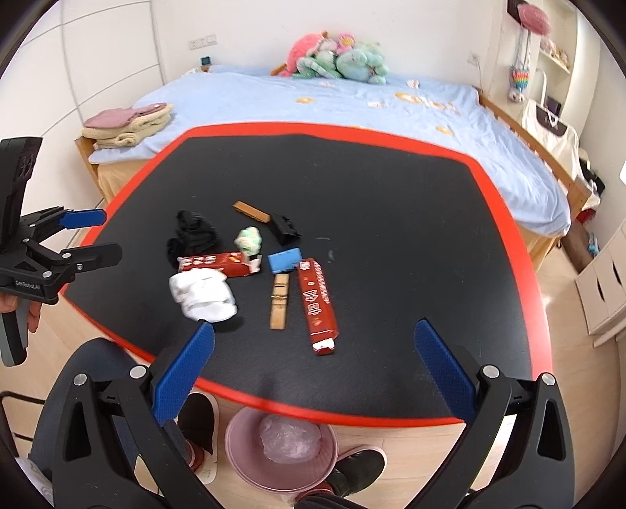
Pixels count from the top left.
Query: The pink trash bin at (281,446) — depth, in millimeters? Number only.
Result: 456
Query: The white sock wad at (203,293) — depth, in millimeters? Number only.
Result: 194
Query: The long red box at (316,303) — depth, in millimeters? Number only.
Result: 211
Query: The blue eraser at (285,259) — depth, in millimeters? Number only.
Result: 244
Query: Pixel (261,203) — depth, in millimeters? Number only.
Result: 314
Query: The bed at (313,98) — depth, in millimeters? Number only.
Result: 805
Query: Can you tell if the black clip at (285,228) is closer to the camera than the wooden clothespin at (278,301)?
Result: No
